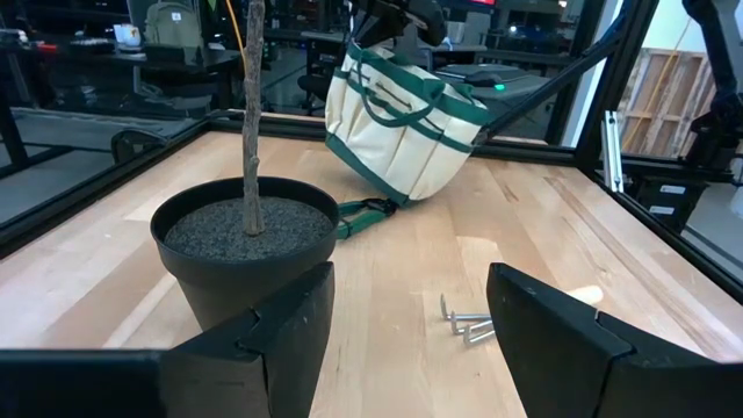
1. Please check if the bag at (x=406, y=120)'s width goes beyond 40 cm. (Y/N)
N
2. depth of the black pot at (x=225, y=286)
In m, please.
0.219
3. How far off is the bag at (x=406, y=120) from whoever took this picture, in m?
0.451
